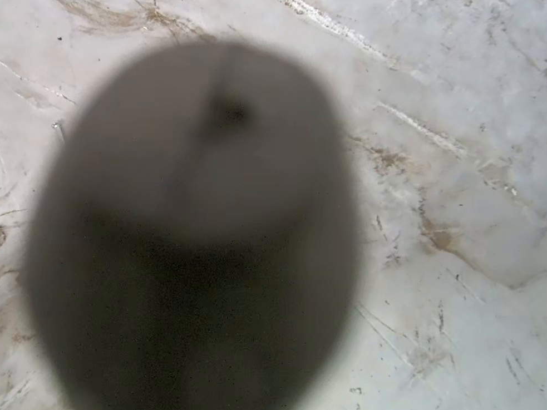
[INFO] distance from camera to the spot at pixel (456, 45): 34 cm
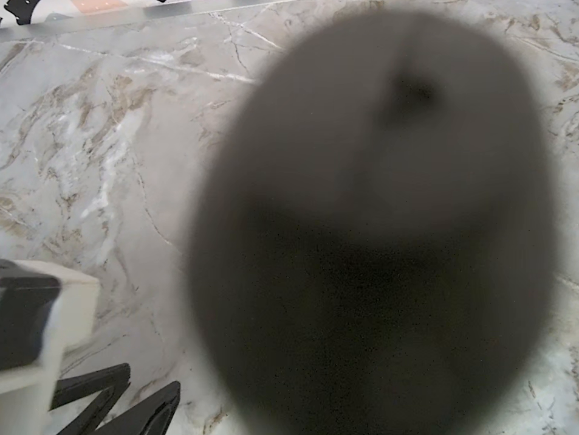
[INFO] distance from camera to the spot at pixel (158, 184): 38 cm
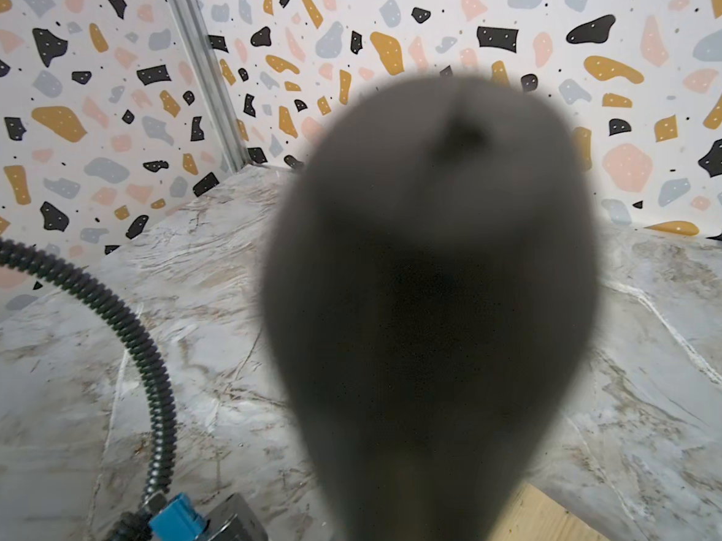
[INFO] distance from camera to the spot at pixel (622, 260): 45 cm
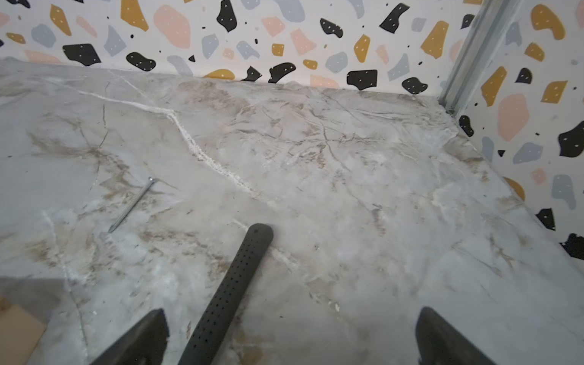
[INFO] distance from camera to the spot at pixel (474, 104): 45 cm
